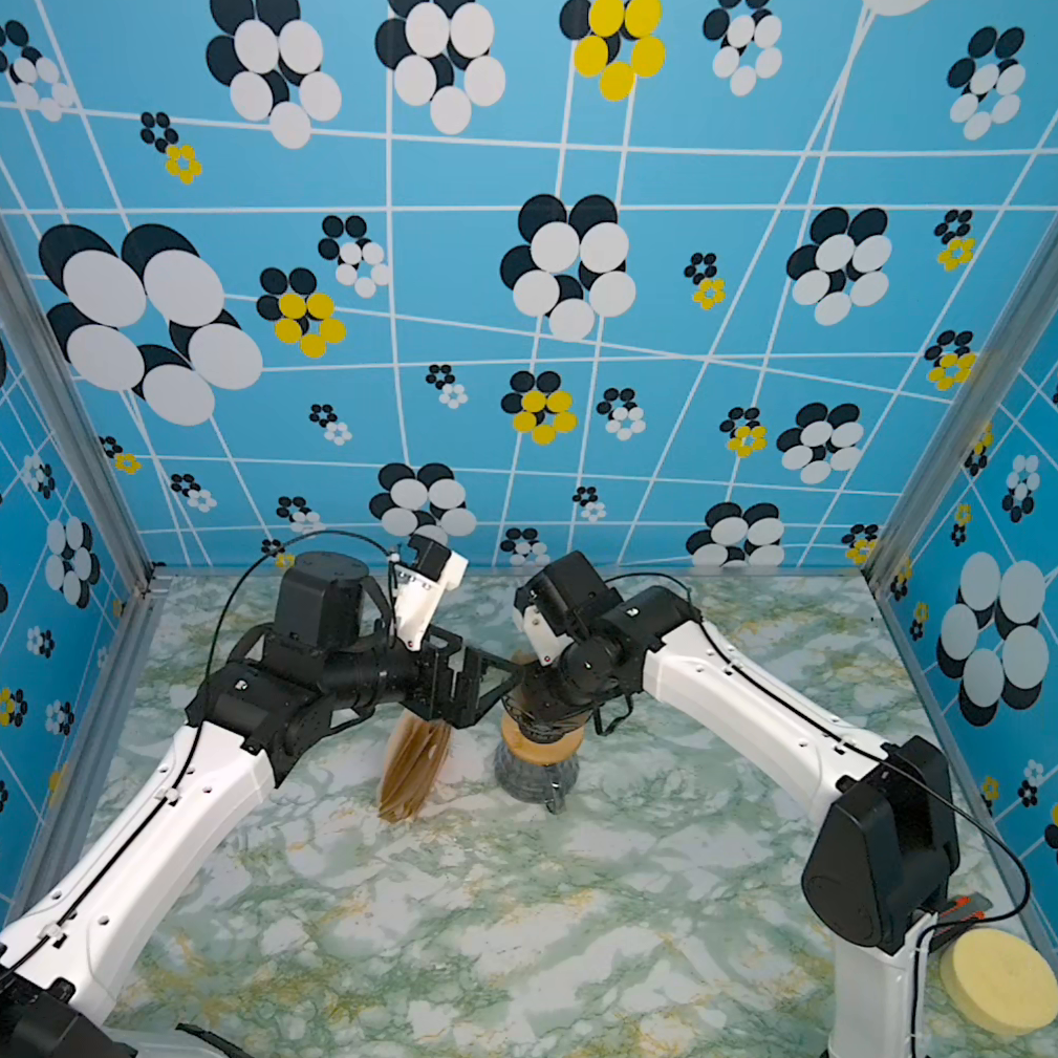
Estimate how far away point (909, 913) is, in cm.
52.0
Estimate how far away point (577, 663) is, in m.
0.725
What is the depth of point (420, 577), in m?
0.634
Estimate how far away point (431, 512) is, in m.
1.191
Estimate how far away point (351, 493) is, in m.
1.172
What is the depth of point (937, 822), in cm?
51.6
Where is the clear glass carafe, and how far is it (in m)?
(551, 784), 0.901 m
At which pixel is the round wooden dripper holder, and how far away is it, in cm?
(542, 754), 90.4 cm
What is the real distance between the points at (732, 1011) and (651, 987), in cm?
8.6
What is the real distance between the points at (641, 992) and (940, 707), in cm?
63.9
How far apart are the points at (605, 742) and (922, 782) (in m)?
0.547
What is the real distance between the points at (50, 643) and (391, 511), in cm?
51.0
